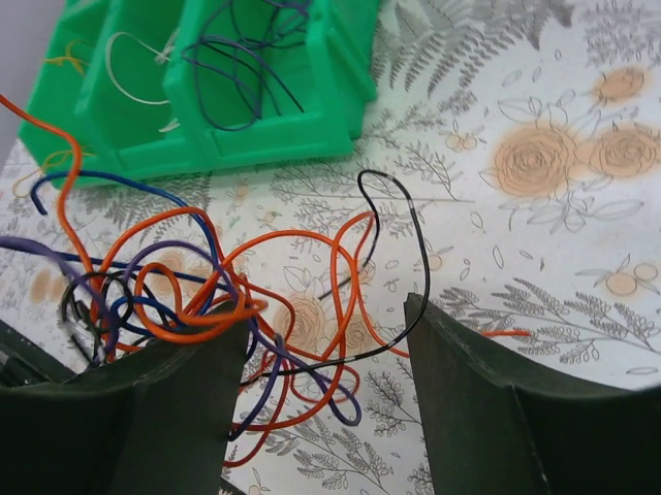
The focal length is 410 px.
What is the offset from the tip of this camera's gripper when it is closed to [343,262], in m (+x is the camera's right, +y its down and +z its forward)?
(0.009, -0.012, 0.114)

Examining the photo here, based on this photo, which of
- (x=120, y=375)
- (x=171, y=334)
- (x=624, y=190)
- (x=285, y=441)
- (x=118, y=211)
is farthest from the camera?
(x=118, y=211)

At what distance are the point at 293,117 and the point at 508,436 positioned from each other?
0.767 ft

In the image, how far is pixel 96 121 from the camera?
1.123 ft

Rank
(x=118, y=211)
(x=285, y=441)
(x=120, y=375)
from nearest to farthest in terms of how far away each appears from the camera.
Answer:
(x=120, y=375) < (x=285, y=441) < (x=118, y=211)

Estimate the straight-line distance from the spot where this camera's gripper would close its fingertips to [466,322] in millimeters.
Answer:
100

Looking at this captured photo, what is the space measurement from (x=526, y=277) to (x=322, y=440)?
146 mm

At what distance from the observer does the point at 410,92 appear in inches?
10.83

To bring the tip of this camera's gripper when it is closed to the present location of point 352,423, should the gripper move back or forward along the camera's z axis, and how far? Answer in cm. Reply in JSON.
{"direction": "forward", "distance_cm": 8.0}

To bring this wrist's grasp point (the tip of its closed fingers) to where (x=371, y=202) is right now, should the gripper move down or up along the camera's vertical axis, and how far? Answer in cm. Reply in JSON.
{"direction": "up", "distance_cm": 5.1}

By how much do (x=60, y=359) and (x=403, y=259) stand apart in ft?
1.172

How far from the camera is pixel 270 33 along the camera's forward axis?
34.4 centimetres

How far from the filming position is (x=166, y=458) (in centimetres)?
7.5

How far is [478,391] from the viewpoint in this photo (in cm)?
7.6

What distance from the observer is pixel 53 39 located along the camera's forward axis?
0.423 meters

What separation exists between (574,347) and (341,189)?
0.547ft

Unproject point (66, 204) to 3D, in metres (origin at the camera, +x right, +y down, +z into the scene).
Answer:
(-0.314, -0.056, 0.477)

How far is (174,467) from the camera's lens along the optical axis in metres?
0.078

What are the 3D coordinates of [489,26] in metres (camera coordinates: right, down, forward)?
(0.102, -0.146, 0.259)

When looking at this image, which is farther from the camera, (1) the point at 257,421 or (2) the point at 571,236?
(1) the point at 257,421

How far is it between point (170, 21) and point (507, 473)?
1.491ft

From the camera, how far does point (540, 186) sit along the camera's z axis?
216mm

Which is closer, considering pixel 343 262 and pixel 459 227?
pixel 459 227

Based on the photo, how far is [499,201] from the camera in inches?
8.83

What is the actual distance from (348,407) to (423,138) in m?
0.172

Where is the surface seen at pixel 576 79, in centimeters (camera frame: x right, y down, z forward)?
(13.6, -9.5, 22.2)

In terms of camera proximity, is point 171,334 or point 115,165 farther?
point 115,165
